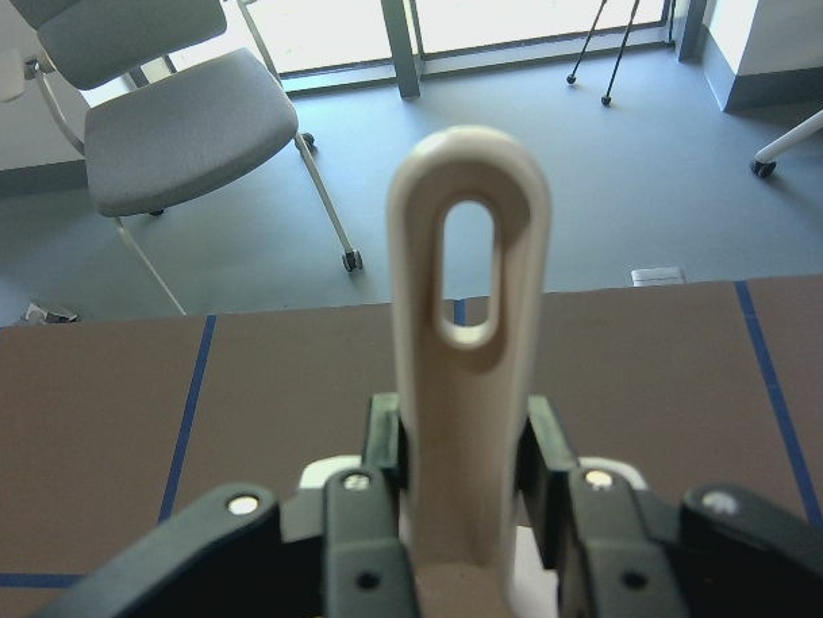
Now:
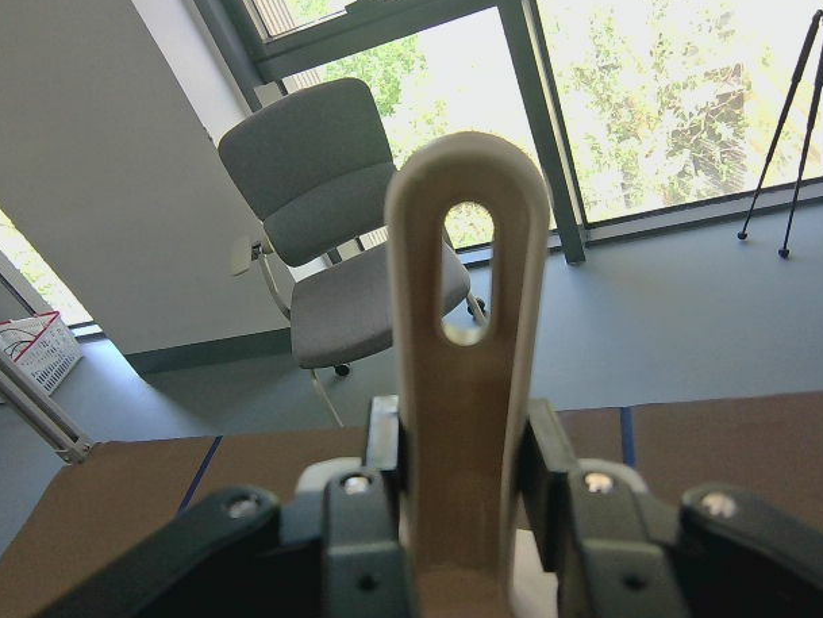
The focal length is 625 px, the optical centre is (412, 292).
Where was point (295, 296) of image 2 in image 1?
[89, 127]
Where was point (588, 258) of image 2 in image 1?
[422, 94]
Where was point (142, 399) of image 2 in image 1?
out of view
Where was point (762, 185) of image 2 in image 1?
[596, 27]
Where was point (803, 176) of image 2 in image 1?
[633, 20]
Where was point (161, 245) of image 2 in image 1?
out of view
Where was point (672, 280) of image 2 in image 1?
[503, 123]
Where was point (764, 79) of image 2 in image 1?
out of view
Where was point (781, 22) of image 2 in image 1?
out of view
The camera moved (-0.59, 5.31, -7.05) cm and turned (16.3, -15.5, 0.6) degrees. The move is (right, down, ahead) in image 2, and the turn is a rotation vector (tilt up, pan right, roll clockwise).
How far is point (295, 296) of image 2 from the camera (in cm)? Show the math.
Match in image 1: (89, 127)
Lens distortion: small
Without the rotation = (89, 127) rotated by (-16.3, 15.5, -0.6) degrees = (288, 318)
Parallax in y = 318 - 296 = 22 px
Pixels from centre = 318 - 292 = 26 px
Depth = (focal length * move down - pixels from centre * move ahead) / parallax = (625 * 5.31 - 26 * (-7.05)) / 22 = (3318.75 - (-183.3)) / 22 = 3502.05 / 22 = 159.2 cm
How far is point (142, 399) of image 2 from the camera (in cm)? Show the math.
Match in image 1: out of view, so can't triangulate
Depth: about 236.6 cm
